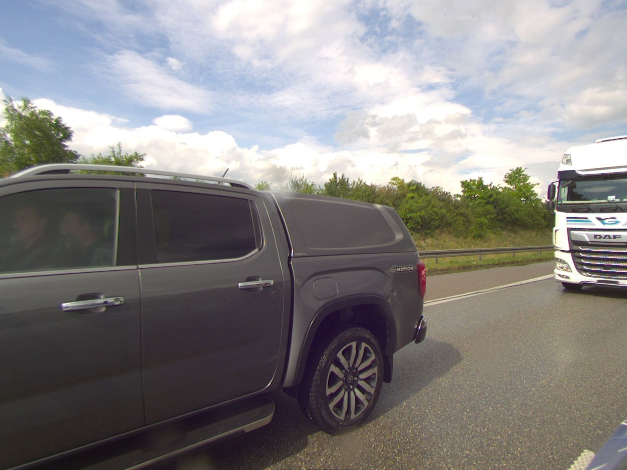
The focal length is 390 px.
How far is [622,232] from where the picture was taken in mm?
8949

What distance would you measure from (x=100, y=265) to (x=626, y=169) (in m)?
10.8

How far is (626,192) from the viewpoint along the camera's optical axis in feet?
34.6

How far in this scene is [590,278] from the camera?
31.0 ft

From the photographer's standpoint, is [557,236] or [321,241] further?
[557,236]

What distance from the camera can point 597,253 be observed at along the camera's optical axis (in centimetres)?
936

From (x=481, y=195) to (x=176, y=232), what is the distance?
39673 millimetres

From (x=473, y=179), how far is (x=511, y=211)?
16.4 feet

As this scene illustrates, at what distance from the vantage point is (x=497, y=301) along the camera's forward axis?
8.56 meters

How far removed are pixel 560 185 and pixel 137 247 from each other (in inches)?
435

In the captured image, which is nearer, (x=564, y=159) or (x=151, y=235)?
(x=151, y=235)

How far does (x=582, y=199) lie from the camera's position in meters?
9.70

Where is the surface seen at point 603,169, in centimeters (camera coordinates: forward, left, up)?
(926, -701, 153)

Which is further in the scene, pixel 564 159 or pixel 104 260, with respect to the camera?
pixel 564 159

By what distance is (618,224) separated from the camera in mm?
9004

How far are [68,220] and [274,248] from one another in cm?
119

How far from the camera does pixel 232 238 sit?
2.44 m

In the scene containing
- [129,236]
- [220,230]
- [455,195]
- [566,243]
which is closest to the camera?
[129,236]

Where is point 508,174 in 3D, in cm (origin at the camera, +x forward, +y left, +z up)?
(4663, -2365, 713)

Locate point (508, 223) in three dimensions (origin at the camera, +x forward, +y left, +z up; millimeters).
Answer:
(39258, -19937, 1124)

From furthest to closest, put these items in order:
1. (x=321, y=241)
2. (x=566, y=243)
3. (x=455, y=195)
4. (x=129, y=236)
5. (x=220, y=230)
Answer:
(x=455, y=195)
(x=566, y=243)
(x=321, y=241)
(x=220, y=230)
(x=129, y=236)

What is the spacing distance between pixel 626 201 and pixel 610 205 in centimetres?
29

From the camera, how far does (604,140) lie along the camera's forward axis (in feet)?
31.3
